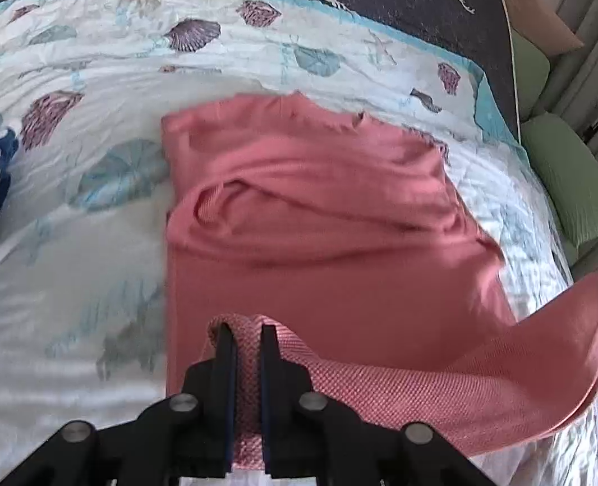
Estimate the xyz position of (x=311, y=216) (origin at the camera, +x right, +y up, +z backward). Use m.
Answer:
(0.011, 0.023, -0.300)

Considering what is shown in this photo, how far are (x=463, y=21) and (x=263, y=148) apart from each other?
40.96 inches

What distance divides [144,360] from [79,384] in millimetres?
50

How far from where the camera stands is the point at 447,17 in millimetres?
842

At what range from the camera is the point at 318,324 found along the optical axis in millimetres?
245

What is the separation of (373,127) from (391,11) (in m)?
0.616

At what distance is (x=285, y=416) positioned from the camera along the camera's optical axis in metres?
0.073

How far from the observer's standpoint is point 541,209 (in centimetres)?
72.9

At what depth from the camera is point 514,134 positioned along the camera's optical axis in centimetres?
94.9

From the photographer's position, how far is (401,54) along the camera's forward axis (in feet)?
2.507

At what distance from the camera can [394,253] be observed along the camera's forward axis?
1.014 feet

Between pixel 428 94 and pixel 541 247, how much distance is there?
483 millimetres

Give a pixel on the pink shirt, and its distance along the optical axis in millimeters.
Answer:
[317, 209], 306 millimeters

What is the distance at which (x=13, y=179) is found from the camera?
0.960 ft

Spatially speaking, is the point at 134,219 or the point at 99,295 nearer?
the point at 99,295

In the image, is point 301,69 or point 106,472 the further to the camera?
point 301,69

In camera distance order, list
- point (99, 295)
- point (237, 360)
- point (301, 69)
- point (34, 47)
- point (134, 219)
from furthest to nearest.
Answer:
point (301, 69), point (34, 47), point (134, 219), point (99, 295), point (237, 360)

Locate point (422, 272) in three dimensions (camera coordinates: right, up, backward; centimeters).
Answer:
(11.7, -2.7, -31.0)
